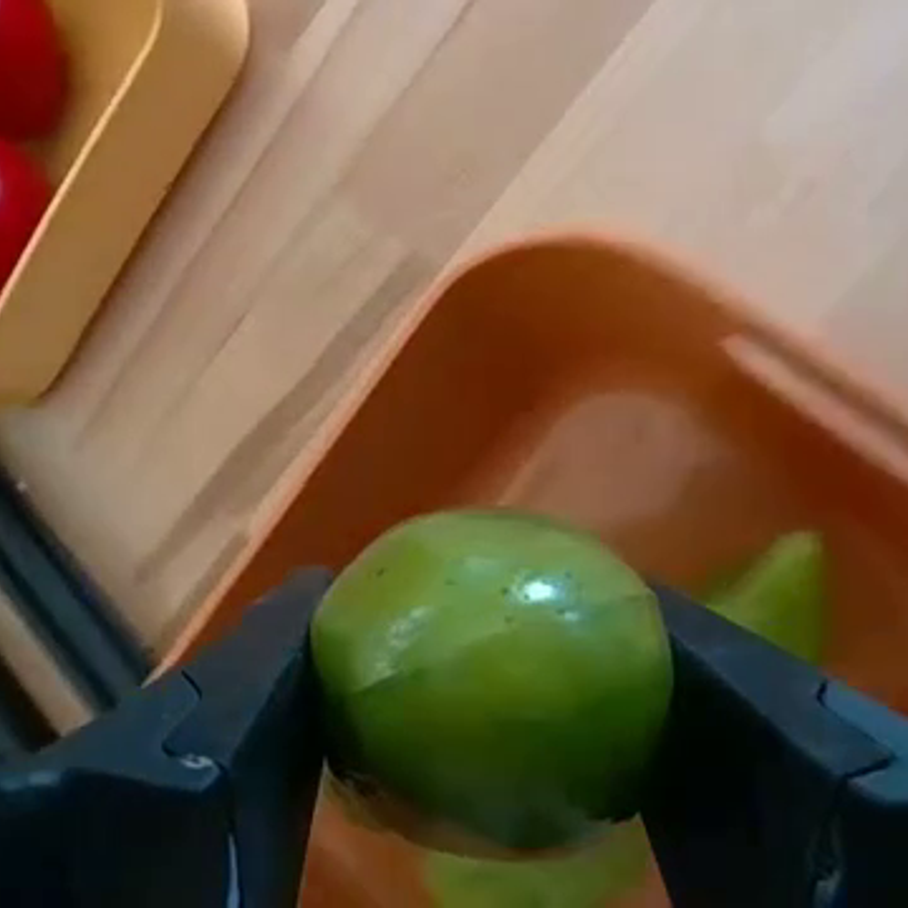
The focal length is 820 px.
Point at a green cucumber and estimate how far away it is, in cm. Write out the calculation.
Position in the image: (490, 669)
Endpoints: (323, 602), (658, 736)
Span in pixels = √((658 − 323)² + (736 − 602)²) = 361 px
True span ≈ 3.6 cm
Depth = focal length × true span ÷ span in pixels = 820 × 3.6 ÷ 361 = 8.2 cm
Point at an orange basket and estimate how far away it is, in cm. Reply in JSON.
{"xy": [768, 480], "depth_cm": 21.3}
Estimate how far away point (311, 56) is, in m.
0.273
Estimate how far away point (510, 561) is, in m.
0.081
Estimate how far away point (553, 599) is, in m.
0.078
